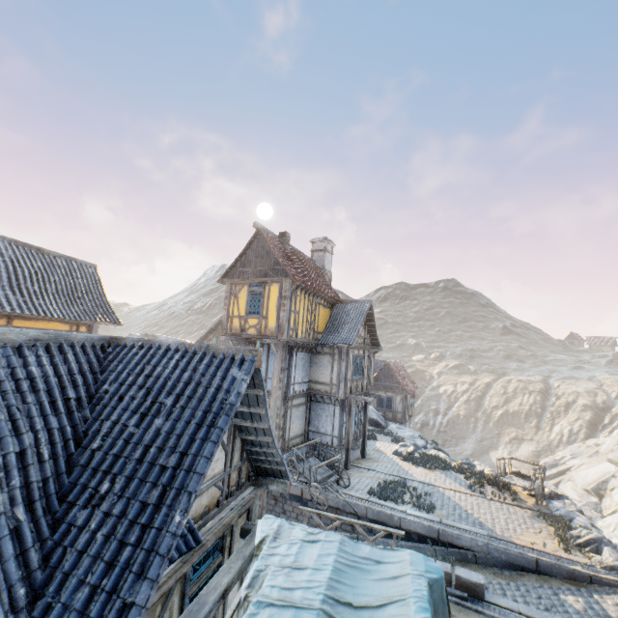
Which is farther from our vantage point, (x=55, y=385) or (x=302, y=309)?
(x=302, y=309)

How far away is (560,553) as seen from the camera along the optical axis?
35.7 ft

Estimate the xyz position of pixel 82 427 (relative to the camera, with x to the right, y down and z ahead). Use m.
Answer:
(-3.31, 1.73, 4.52)

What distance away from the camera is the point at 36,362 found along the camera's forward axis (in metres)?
4.51

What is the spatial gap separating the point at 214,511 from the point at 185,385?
99.4 inches

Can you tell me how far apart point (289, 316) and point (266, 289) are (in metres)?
1.95

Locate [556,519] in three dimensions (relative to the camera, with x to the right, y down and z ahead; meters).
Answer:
(10.83, 9.23, 13.52)

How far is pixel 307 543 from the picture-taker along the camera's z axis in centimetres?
548

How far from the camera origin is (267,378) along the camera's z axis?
17047 mm

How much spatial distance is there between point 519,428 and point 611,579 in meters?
47.2

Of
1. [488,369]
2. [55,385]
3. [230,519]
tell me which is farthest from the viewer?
[488,369]

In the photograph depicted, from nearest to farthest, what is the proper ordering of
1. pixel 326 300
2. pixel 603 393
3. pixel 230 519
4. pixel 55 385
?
pixel 55 385
pixel 230 519
pixel 326 300
pixel 603 393

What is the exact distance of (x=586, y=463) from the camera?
36.4 meters

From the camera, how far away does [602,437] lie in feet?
139

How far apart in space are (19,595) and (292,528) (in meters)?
4.09

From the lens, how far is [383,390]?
3238 cm

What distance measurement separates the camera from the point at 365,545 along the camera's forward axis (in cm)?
565

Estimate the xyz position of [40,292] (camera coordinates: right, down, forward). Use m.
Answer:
(-10.78, -0.68, 12.38)

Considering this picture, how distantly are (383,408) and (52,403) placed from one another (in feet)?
103

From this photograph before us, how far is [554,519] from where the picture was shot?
43.9 feet

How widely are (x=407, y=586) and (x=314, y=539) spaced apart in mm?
1683

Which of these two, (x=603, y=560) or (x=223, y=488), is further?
(x=603, y=560)

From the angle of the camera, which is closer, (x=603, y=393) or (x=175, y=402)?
(x=175, y=402)
